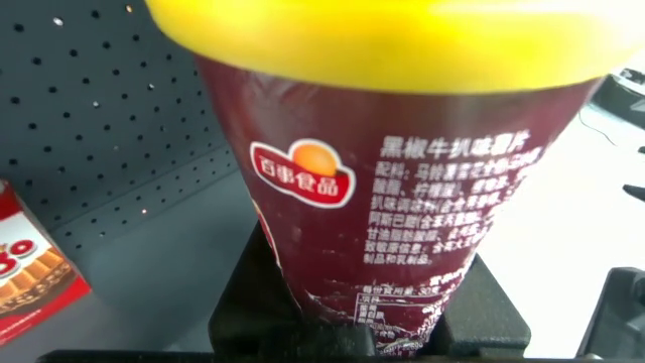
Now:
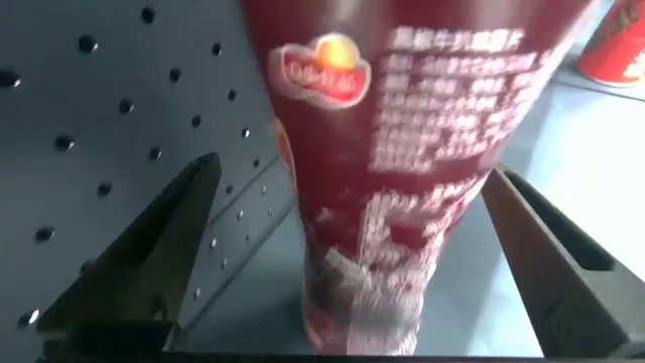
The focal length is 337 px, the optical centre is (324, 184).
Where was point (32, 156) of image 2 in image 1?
[192, 96]
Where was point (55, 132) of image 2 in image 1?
[200, 91]
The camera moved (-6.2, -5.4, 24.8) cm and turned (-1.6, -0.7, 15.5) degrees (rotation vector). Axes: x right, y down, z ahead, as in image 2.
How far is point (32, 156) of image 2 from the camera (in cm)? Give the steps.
Match in image 1: (192, 96)
Lens distortion: small
Without the rotation = (192, 96) rotated by (1.6, 0.7, -15.5) degrees = (176, 125)
Parallax in x = 176 - 32 = 144 px
Pixels from centre = 176 - 324 = -148 px
Depth = (focal length * move right - pixels from centre * move ahead) / parallax = (337 * (-6.2) - (-148) * 24.8) / 144 = (-2089.4 - (-3670.4)) / 144 = 1581 / 144 = 11.0 cm
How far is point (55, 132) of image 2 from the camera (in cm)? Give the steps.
Match in image 1: (200, 91)
Lens distortion: small
Without the rotation = (200, 91) rotated by (1.6, 0.7, -15.5) degrees = (182, 118)
Parallax in x = 182 - 55 = 127 px
Pixels from centre = 182 - 324 = -142 px
Depth = (focal length * move right - pixels from centre * move ahead) / parallax = (337 * (-6.2) - (-142) * 24.8) / 127 = (-2089.4 - (-3521.6)) / 127 = 1432.2 / 127 = 11.3 cm
